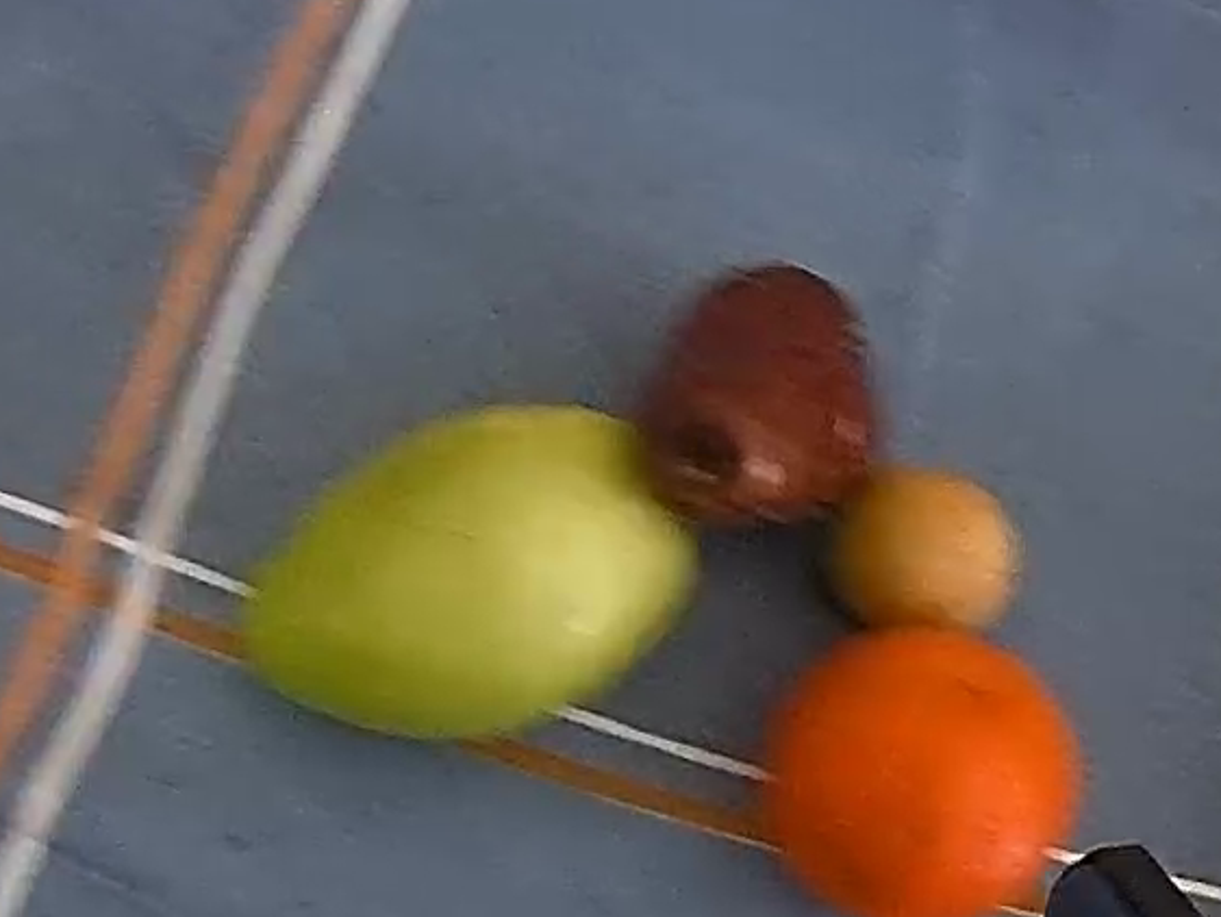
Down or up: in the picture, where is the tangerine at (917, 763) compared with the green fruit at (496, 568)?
down
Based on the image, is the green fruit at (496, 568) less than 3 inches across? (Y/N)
Y
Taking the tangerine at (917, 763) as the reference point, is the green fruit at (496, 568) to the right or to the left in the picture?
left
